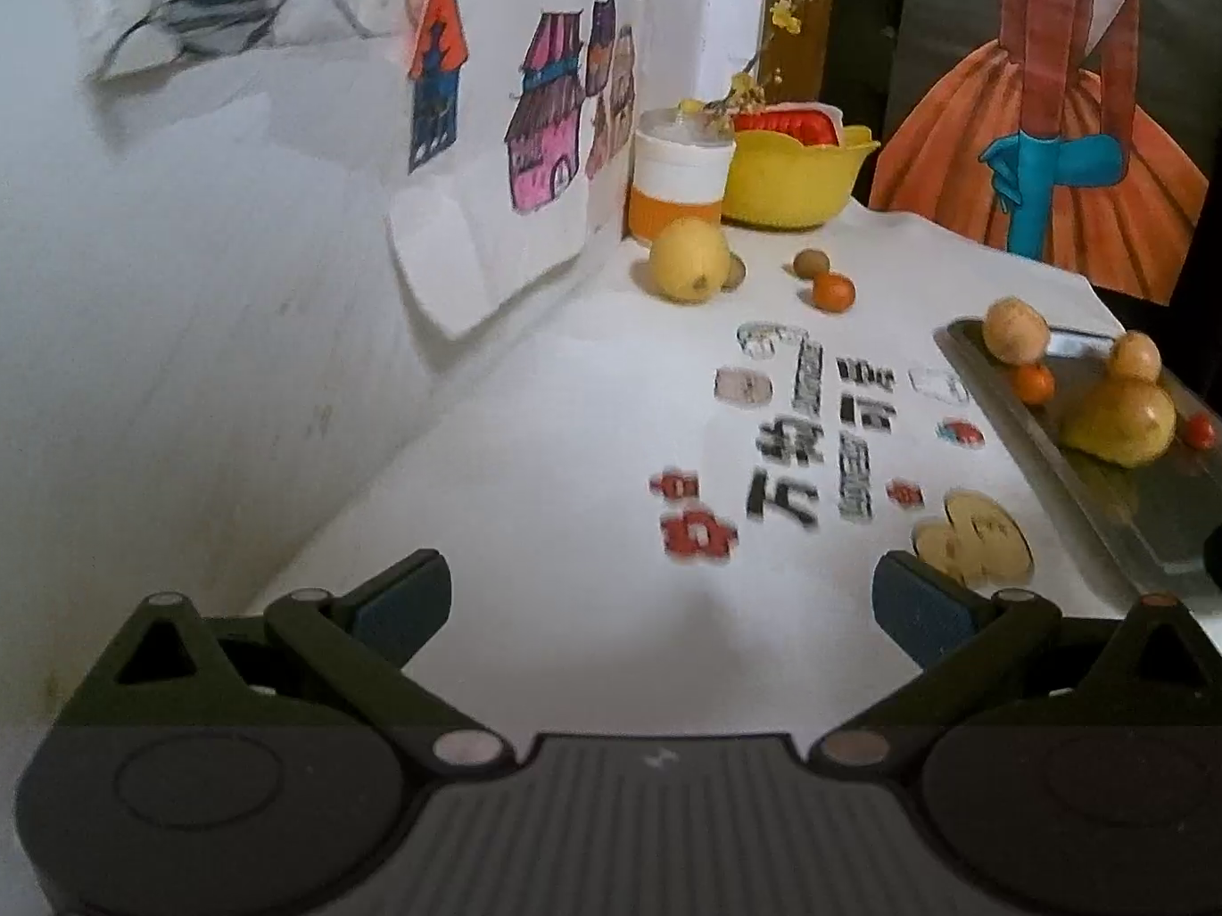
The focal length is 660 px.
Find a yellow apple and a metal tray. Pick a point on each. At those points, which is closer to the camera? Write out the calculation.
Yellow apple: at (689, 259), depth ≈ 43.0 cm
Metal tray: at (1094, 491), depth ≈ 30.5 cm
Depths: 30.5 < 43.0
Closer to the camera: metal tray
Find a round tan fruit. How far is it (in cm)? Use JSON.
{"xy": [1018, 331], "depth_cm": 40.7}
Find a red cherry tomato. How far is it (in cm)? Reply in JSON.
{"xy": [1201, 431], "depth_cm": 33.7}
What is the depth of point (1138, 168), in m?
0.821
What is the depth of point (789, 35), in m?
0.678
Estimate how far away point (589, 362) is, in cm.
36.8
